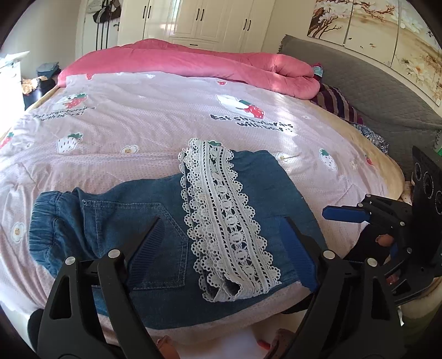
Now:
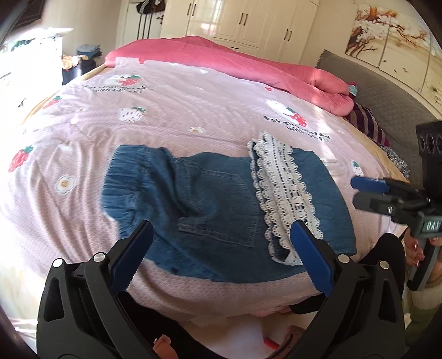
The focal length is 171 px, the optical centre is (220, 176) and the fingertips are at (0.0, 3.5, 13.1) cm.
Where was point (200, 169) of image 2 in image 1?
[115, 206]
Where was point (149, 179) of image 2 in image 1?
[59, 231]
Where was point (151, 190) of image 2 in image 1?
[61, 244]
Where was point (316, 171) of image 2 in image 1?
[268, 175]
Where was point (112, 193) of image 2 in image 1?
[35, 248]
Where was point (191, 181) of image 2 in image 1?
[100, 227]
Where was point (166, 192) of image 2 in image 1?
[76, 243]
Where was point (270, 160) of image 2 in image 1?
[198, 173]
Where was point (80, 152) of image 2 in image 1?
[24, 197]
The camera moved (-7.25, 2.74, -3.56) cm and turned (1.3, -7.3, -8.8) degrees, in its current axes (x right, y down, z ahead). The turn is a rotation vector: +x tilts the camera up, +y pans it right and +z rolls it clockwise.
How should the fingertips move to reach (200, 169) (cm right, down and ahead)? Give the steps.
Same point in image 1: (115, 206)
Lens distortion: too large to triangulate
Estimated depth ~ 20.2 cm
Right of the camera = (x - centre x) * depth / focal length = (200 - 220) * 20.2 / 171 = -2.4 cm
Down from the camera = (y - centre y) * depth / focal length = (169 - 176) * 20.2 / 171 = -0.8 cm
From the fingertips = (right, down, depth) - fingertips = (-2.4, -0.8, 20.2) - (0.0, 3.5, 13.1) = (-2.4, -4.3, 7.1) cm
Would the fingertips close on that exact spot? no
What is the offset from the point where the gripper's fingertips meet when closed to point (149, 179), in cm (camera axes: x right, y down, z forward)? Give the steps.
Same point in image 1: (59, 231)
Lens distortion: too large to triangulate
Estimated depth ~ 14.6 cm
Right of the camera ~ -6.5 cm
Down from the camera ~ 0.3 cm
From the fingertips = (right, down, depth) - fingertips = (-6.5, 0.3, 14.6) - (0.0, 3.5, 13.1) = (-6.5, -3.2, 1.5) cm
Would the fingertips close on that exact spot? no
